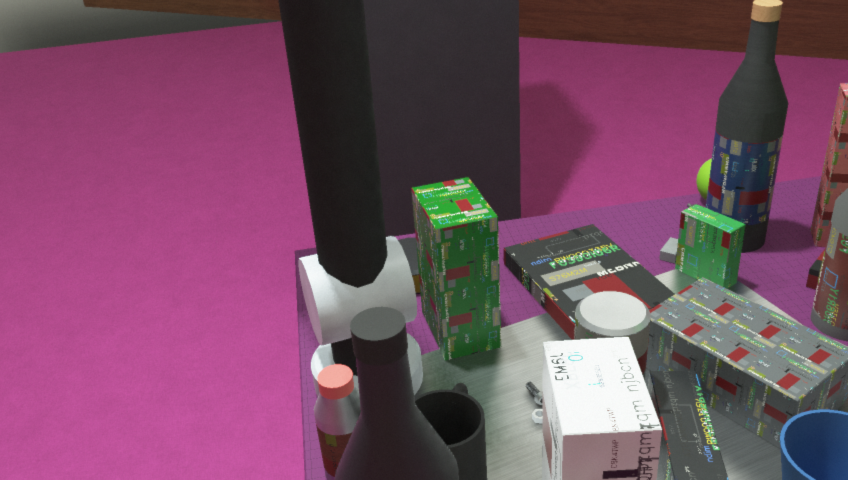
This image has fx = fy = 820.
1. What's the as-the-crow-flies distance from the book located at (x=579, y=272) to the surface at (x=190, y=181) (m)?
2.437 m.
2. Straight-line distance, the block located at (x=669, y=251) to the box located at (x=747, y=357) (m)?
0.269 m.
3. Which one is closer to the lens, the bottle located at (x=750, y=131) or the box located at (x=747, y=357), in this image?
The box.
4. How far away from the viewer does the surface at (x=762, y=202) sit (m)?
0.985 m.
